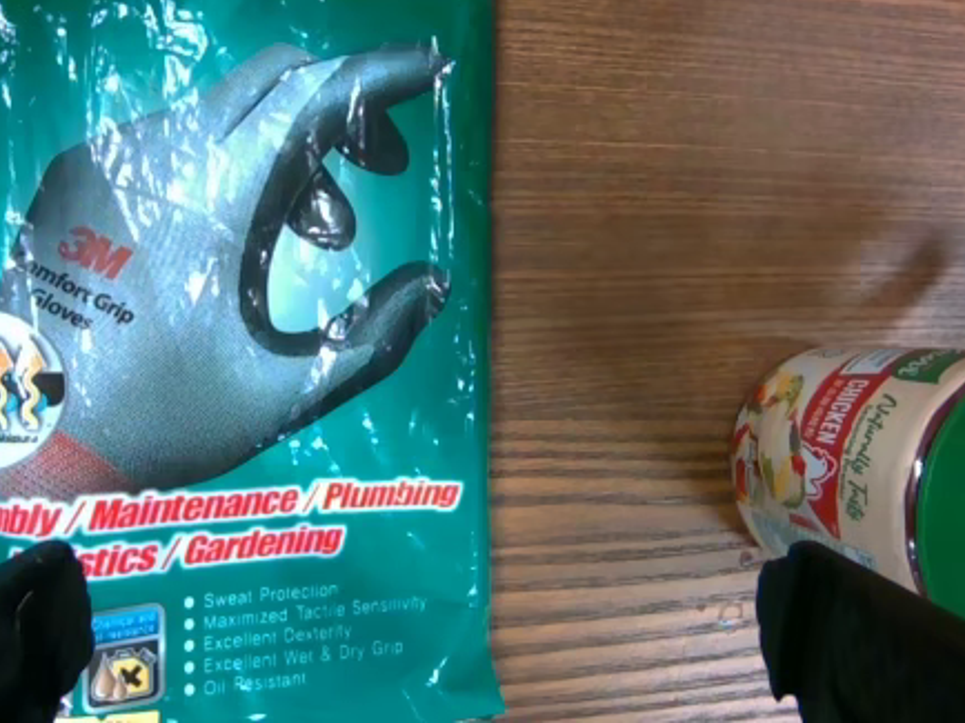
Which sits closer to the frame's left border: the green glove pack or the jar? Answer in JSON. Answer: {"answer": "the green glove pack"}
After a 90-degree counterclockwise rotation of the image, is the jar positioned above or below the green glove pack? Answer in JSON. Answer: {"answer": "above"}
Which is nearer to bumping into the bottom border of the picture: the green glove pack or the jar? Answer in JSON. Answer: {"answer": "the jar"}
